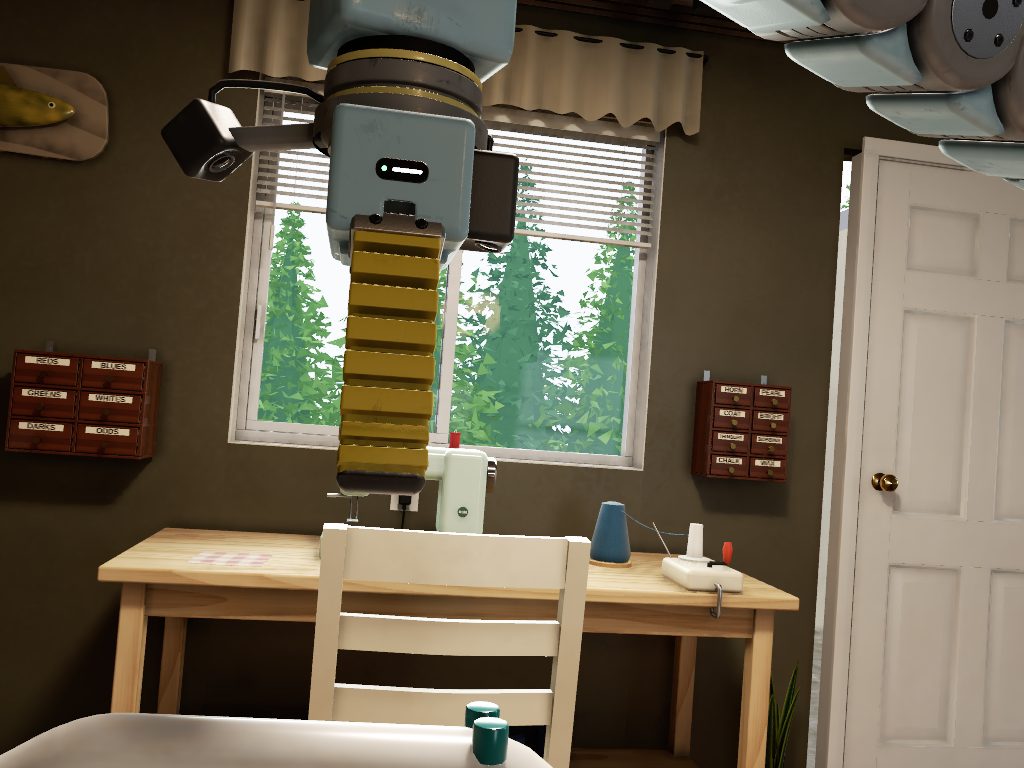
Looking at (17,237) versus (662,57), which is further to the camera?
(662,57)

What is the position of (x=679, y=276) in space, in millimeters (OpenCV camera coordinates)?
(507, -325, 2673)

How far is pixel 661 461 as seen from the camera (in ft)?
8.69

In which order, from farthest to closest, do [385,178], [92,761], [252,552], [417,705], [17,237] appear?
[17,237], [252,552], [417,705], [385,178], [92,761]

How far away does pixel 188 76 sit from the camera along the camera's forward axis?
2.46 m

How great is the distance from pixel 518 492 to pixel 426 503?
10.59 inches

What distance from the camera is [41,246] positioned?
2.39 metres

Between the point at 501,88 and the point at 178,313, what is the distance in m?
1.11

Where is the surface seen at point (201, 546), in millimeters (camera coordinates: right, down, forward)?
(-755, 395, 2149)

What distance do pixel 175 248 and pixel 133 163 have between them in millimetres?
258

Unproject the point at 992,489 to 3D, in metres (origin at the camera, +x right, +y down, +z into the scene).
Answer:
(1.471, 0.323, 2.706)

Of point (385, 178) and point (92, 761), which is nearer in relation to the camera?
point (92, 761)

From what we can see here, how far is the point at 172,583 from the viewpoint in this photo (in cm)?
184.1

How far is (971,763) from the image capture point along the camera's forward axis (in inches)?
105.14

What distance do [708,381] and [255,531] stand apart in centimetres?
135.8

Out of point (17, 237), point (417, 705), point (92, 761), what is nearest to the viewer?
point (92, 761)

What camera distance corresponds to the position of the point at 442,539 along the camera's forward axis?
1.32 meters

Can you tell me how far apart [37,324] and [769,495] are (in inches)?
84.62

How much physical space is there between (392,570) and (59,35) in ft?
6.42

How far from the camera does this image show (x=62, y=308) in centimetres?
239.3

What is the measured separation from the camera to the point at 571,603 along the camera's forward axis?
4.458 feet

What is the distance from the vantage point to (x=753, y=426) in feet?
8.39

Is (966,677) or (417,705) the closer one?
(417,705)
